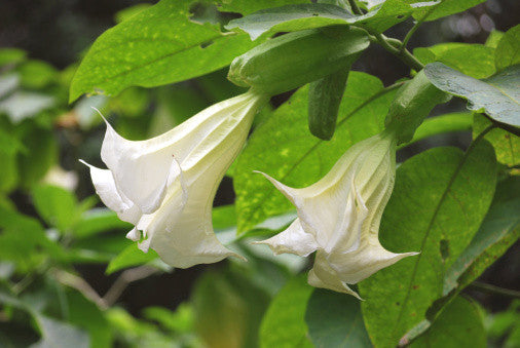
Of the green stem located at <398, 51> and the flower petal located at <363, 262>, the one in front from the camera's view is the flower petal.
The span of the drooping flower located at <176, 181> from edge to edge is 4.7 inches.
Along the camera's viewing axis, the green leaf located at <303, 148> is 27.3 inches out.
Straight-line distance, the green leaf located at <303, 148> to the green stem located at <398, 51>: 4.7 inches.
